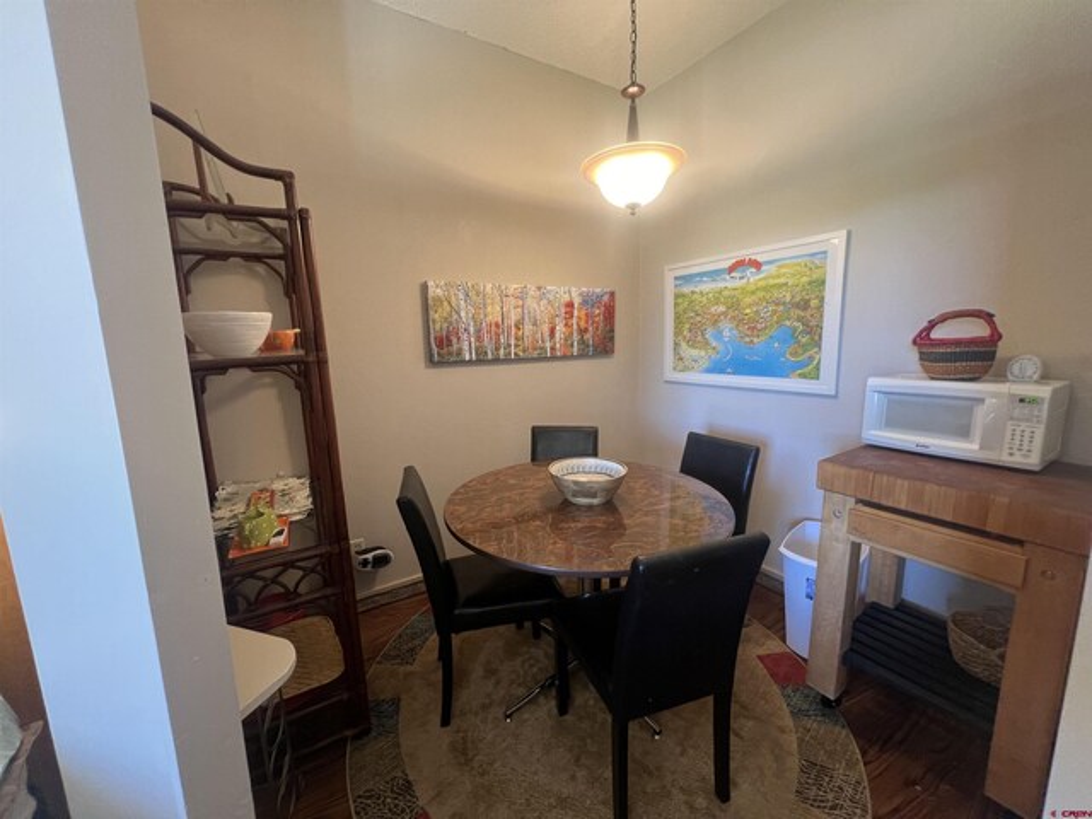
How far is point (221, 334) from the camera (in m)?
1.264
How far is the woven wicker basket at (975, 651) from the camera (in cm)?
150.5
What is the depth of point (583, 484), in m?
1.620
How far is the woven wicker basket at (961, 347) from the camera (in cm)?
150.7
